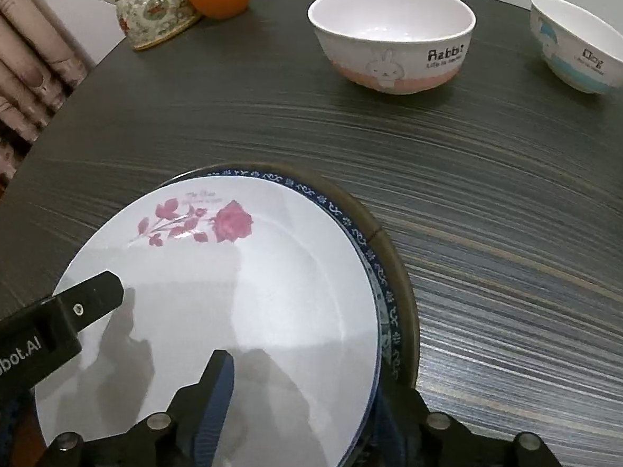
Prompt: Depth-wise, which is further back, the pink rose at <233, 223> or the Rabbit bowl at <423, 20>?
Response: the Rabbit bowl

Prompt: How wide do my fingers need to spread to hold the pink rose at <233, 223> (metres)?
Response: Maybe 0.02m.

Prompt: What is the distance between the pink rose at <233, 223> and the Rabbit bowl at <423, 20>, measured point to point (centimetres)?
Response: About 22cm apart.

